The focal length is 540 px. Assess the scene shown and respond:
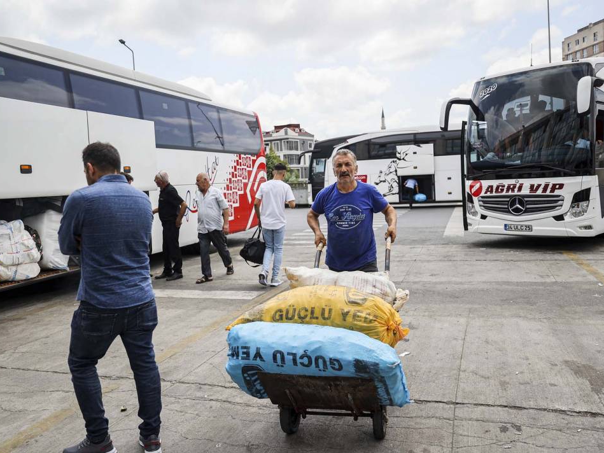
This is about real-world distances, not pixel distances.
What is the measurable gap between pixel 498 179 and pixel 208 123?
6.68 meters

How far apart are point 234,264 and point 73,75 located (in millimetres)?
4494

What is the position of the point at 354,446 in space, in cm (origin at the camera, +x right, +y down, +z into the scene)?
(31, 129, 313)

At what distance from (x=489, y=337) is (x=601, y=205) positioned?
604 cm

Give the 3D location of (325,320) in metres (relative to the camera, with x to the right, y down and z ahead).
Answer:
(0.13, 0.51, 2.92)

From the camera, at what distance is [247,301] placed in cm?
731

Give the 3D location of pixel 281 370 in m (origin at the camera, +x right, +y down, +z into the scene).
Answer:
(-0.11, 0.75, 2.80)

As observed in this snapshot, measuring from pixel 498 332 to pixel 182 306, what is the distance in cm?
405

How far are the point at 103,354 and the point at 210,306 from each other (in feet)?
13.2

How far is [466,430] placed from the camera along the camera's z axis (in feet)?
10.7

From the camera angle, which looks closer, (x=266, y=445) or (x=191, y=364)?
(x=266, y=445)

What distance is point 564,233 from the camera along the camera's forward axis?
9.80m

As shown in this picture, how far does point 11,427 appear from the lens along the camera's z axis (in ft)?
12.1

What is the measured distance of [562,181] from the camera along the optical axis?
381 inches

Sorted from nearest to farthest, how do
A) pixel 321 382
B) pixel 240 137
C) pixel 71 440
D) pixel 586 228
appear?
pixel 321 382 → pixel 71 440 → pixel 586 228 → pixel 240 137

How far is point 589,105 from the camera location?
9006 mm

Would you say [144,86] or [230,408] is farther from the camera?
[144,86]

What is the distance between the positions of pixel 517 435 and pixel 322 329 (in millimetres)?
1390

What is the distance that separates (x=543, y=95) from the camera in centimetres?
990

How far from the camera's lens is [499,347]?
189 inches

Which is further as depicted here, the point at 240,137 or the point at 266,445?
the point at 240,137

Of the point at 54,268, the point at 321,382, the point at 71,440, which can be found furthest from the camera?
the point at 54,268

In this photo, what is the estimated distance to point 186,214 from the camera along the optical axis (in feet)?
38.9
